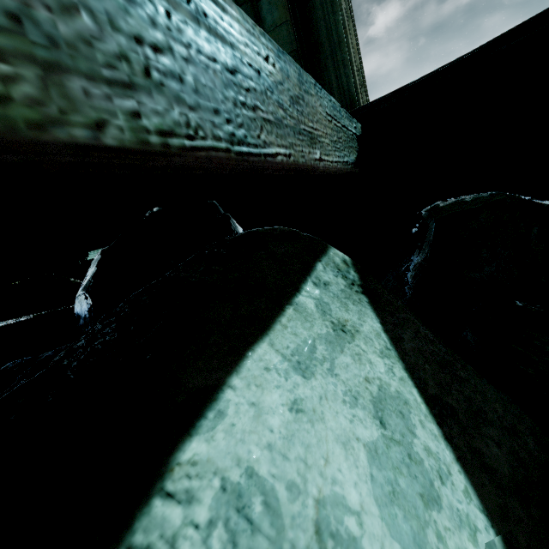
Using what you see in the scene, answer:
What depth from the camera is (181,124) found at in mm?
683

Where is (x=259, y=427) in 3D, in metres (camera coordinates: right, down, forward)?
(-0.05, 0.52, 0.93)

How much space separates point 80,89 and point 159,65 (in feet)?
0.82

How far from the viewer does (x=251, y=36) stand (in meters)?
1.10

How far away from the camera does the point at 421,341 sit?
5.66 ft

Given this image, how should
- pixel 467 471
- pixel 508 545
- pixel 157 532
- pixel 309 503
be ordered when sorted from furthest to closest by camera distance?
pixel 467 471 > pixel 508 545 > pixel 309 503 > pixel 157 532

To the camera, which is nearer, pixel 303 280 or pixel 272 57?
pixel 272 57

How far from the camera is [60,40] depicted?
46cm

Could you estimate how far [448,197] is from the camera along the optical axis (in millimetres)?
4352

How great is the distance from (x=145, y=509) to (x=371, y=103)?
458 centimetres

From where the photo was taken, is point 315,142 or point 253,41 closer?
point 253,41

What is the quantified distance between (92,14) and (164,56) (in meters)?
0.17

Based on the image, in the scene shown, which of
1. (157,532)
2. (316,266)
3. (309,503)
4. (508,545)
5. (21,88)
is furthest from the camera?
(316,266)

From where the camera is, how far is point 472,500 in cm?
104

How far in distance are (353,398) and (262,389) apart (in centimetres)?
42

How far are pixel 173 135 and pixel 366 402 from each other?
1.23m

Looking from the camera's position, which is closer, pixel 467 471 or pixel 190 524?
pixel 190 524

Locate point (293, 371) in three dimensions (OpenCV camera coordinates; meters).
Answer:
(0.08, 0.42, 1.19)

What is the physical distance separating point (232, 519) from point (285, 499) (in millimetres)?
157

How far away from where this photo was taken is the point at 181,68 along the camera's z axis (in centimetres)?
71

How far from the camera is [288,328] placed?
1405mm

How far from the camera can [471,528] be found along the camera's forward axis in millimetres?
955

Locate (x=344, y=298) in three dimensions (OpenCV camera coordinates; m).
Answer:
(0.46, 0.16, 1.79)
